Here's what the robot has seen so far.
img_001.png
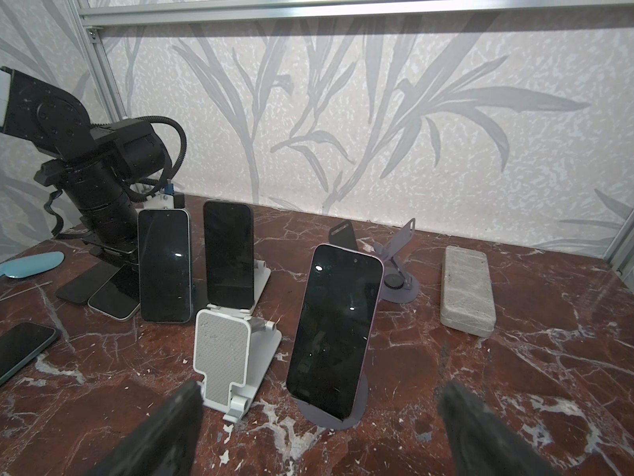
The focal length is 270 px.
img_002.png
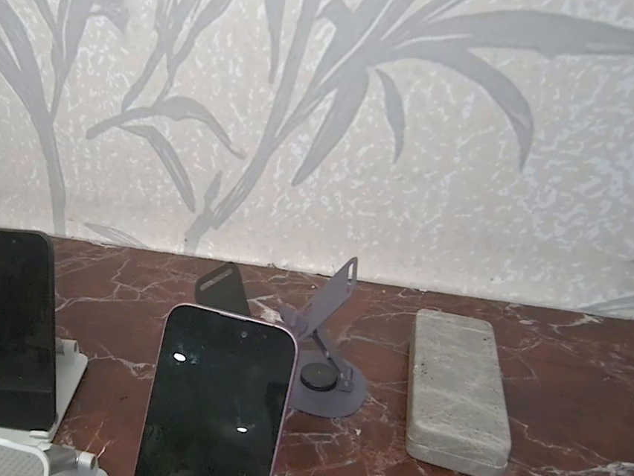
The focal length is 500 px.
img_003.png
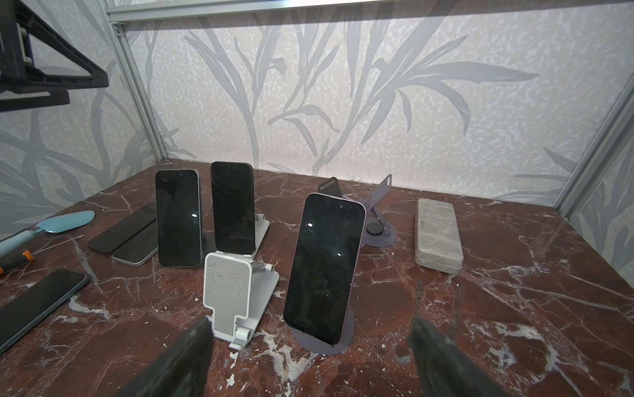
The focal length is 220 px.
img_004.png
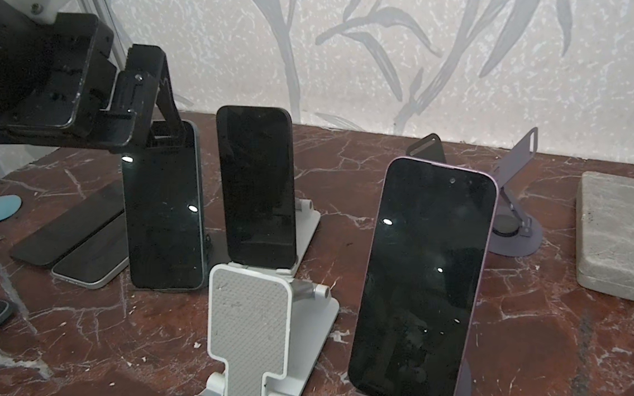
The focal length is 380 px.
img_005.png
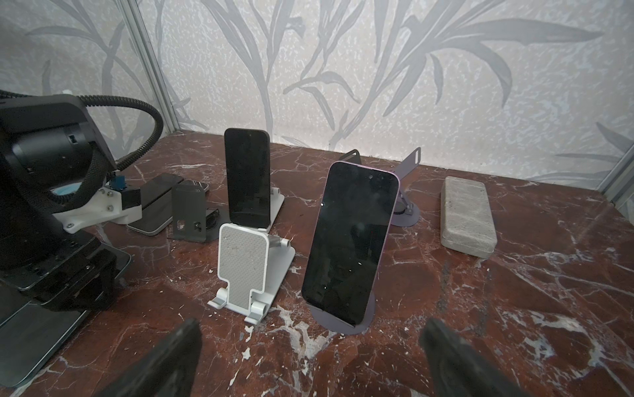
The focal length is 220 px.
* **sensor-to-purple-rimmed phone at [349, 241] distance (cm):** 22.2
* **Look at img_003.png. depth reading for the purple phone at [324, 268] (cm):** 24.4
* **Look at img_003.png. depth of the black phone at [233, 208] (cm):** 37.1
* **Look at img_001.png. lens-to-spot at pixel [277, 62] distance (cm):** 57.4
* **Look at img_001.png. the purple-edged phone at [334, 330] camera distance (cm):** 25.4
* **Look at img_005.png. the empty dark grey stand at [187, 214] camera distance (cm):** 34.7
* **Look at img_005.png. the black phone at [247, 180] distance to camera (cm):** 34.9
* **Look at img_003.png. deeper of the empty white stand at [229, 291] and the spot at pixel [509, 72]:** spot at pixel [509, 72]
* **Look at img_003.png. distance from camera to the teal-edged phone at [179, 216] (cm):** 35.7
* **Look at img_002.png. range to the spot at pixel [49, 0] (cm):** 57.5
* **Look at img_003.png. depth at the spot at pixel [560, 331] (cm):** 28.6
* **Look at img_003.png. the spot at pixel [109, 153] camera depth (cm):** 68.9
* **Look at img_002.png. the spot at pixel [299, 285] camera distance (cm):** 60.9
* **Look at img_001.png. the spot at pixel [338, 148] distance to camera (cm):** 62.0
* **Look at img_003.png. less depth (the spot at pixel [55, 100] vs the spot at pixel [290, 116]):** spot at pixel [55, 100]
